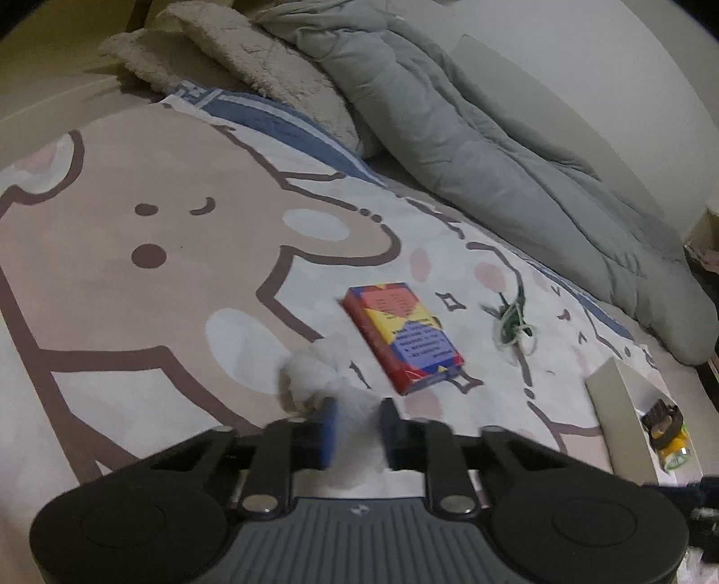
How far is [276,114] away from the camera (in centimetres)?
36.6

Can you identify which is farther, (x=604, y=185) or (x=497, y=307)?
(x=604, y=185)

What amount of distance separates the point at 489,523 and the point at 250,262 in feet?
0.737

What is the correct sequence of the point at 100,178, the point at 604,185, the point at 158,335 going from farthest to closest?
the point at 604,185, the point at 100,178, the point at 158,335

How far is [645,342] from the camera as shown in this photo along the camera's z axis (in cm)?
67.5

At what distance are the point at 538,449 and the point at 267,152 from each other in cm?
38.3

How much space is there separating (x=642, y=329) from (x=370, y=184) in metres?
0.917

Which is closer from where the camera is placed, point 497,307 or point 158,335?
point 158,335

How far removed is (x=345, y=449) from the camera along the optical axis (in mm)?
131

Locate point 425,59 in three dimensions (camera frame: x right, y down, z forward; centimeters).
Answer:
(14.3, -57.0, 53.4)

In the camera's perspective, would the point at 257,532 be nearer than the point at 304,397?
Yes

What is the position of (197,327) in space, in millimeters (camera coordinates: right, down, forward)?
(-90, 0, 173)

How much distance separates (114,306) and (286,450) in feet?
0.445

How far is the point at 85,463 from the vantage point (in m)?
0.095

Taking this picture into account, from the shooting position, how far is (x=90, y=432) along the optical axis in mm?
104

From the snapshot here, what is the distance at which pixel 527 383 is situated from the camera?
0.936 ft

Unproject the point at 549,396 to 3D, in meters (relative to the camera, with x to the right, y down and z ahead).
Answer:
(0.188, 0.068, 0.287)

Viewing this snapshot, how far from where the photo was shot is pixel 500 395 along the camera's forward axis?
0.256 meters

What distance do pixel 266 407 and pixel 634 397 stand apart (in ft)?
1.632

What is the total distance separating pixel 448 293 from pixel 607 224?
65.7cm

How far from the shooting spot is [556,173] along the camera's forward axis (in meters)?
0.633

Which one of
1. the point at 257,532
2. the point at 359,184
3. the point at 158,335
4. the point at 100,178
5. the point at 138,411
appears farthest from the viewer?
the point at 359,184

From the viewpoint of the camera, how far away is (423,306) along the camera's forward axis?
27.2cm
